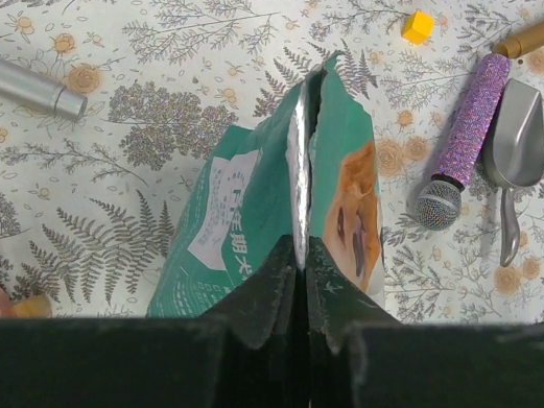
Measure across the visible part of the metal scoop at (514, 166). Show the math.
True span ≈ 22.4 cm
Opposite edges: (514, 79), (514, 257)
Span in the image = 257 − 79 = 178 px
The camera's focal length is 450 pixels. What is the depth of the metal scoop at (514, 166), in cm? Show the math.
Depth = focal length × true span / span in the image = 450 × 22.4 / 178 = 56.6 cm
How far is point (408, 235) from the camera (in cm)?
52.9
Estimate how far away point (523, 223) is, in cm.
58.5
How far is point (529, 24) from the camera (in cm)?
62.3
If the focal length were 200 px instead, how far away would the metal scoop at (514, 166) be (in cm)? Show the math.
Depth = focal length × true span / span in the image = 200 × 22.4 / 178 = 25.2 cm
